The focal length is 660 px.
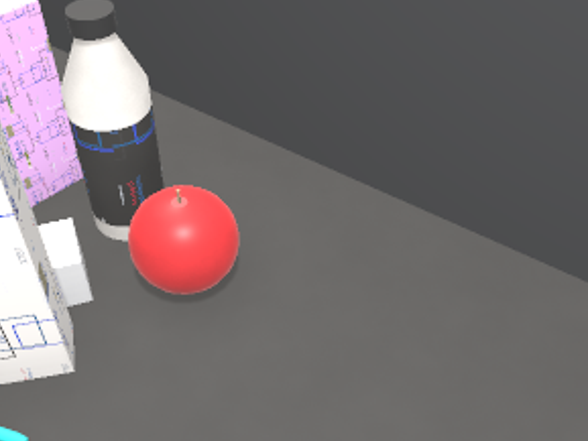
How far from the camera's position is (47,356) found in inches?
16.06

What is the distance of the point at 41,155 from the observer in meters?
0.522

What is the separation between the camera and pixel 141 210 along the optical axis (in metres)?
0.449

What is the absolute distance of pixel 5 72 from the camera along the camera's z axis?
465 millimetres

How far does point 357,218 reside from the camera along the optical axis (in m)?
0.542

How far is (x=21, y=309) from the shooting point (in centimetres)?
37.4
